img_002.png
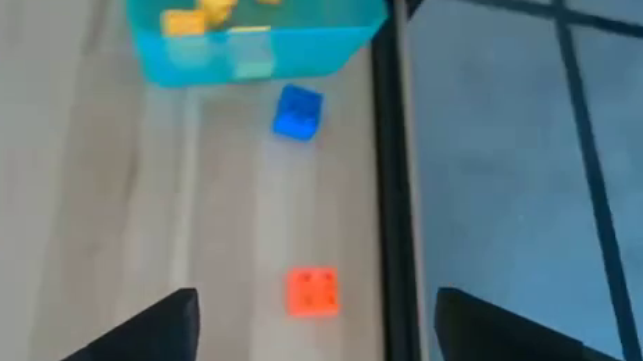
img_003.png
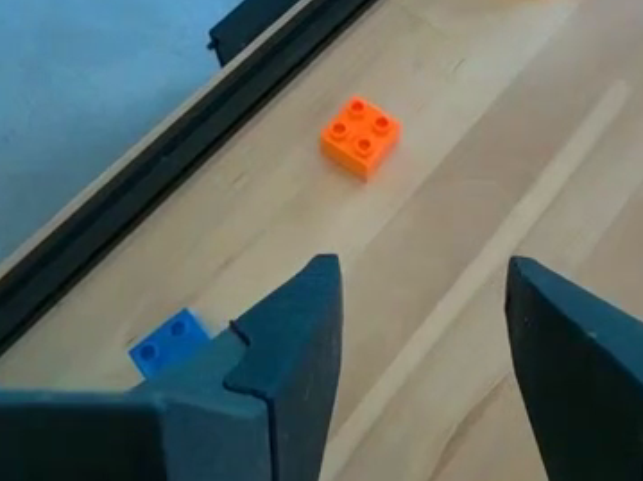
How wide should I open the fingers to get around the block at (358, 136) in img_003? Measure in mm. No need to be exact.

34 mm.

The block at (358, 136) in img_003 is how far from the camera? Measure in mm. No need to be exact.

312 mm.

